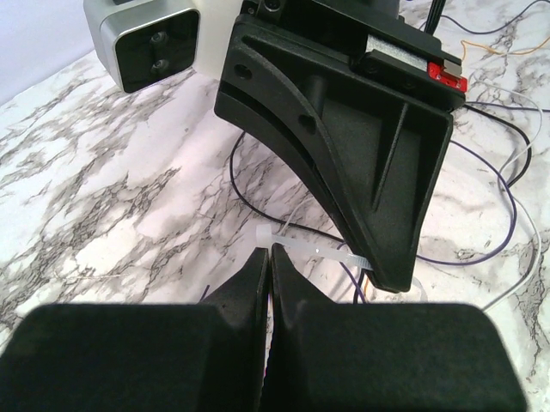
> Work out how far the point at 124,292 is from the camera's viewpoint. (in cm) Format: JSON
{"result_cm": 26.9}
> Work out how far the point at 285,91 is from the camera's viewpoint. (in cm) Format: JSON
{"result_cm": 13.0}
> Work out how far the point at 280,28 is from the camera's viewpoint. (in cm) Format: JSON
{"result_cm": 13.1}
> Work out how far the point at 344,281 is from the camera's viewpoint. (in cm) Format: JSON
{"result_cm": 24.6}
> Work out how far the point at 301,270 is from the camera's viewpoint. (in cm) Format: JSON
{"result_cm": 25.7}
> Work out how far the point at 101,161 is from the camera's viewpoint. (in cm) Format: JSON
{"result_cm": 36.4}
